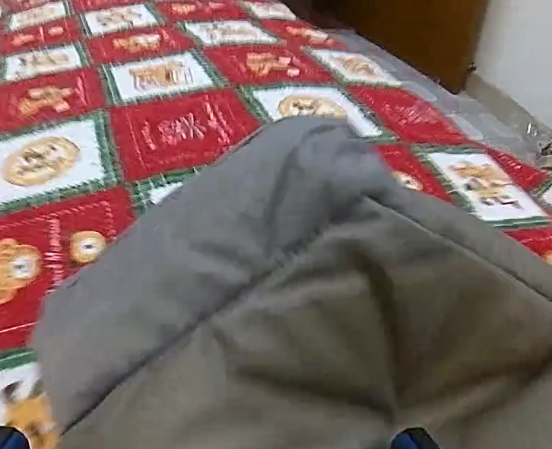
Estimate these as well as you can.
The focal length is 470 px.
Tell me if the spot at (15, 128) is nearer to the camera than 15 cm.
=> No
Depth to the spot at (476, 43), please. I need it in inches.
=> Around 72.9 in.
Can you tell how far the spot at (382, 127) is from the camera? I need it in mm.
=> Estimated at 393 mm.
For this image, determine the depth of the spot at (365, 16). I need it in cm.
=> 239.8 cm, roughly.
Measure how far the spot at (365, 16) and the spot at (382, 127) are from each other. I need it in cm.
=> That's roughly 231.9 cm.
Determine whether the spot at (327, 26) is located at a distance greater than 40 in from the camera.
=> Yes
